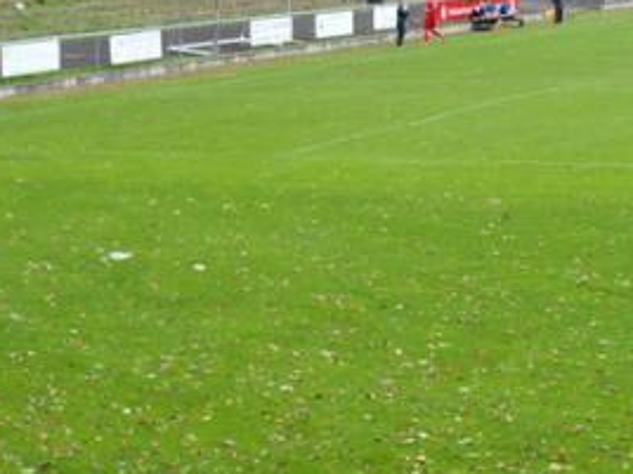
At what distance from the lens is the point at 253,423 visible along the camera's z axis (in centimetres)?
1413

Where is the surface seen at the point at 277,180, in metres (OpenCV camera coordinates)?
(-0.62, -0.90, 25.42)

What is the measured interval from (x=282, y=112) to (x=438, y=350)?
20180 mm

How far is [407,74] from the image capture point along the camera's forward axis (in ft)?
143

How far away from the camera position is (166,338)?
655 inches

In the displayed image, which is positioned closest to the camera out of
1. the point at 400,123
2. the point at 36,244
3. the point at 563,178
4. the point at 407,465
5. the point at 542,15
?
the point at 407,465

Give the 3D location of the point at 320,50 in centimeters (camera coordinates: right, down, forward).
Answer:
(12, -611, 5240)

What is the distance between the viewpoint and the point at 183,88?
41.4 metres

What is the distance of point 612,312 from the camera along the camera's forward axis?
670 inches

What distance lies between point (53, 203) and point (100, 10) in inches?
1348

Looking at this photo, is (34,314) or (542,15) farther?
(542,15)

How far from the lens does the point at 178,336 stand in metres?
16.7

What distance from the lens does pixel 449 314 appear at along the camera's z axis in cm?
1716

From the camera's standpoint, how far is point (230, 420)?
14.2 meters

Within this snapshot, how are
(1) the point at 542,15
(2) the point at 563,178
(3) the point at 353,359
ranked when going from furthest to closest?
(1) the point at 542,15 → (2) the point at 563,178 → (3) the point at 353,359

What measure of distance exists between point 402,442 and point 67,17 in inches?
1706

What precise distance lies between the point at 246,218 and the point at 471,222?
3.17 m

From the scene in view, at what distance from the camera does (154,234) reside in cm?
2135

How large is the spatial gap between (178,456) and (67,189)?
1190 centimetres

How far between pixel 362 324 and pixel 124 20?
4085 cm

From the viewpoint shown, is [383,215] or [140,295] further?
[383,215]

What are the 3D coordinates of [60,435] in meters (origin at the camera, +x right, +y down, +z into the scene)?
(-2.23, 1.73, 14.01)

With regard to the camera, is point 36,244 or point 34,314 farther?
point 36,244
